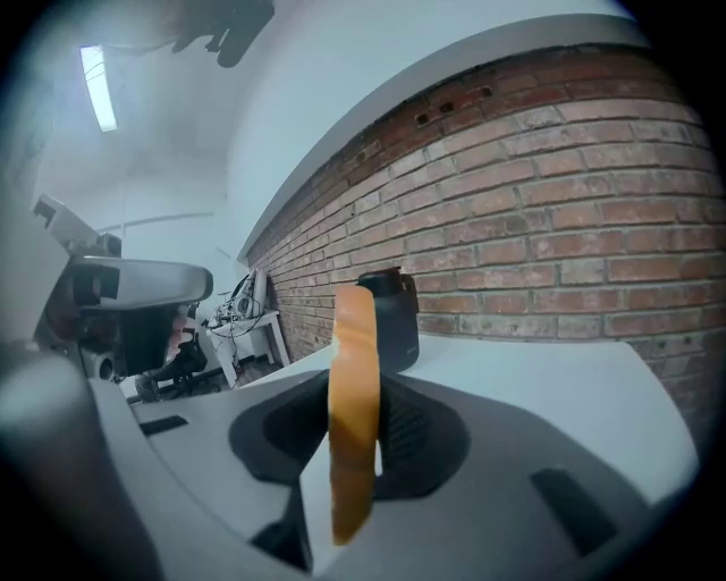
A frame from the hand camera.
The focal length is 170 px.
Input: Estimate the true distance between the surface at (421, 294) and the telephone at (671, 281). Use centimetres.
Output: I'd need a view that shows the telephone, and this one doesn't.
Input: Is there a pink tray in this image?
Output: no
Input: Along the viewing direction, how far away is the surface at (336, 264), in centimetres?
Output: 72.5 centimetres
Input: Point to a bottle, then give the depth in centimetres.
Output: (390, 319), 31.2 centimetres
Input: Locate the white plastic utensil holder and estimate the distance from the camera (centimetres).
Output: I don't see the white plastic utensil holder anywhere in the frame.
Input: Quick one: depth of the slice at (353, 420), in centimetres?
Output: 8.2 centimetres
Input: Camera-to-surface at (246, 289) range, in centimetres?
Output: 116.1 centimetres
